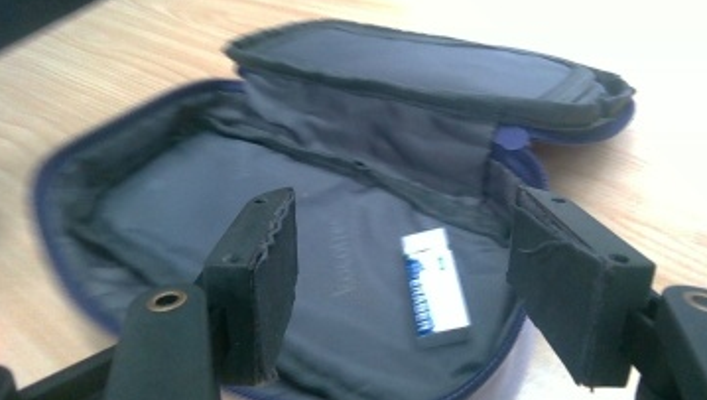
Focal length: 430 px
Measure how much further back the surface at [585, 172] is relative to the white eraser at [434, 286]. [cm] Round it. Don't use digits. four centimetres
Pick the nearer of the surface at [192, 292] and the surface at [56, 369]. the surface at [192, 292]
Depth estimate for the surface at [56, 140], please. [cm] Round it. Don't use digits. thirty centimetres
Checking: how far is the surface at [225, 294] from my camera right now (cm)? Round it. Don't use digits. seven centimetres
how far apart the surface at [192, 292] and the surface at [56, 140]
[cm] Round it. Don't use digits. twenty-nine centimetres
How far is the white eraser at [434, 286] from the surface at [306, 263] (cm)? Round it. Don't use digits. six centimetres
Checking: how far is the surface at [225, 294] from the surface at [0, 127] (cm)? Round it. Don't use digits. thirty-five centimetres
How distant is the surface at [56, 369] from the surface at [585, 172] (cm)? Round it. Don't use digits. twenty-five centimetres
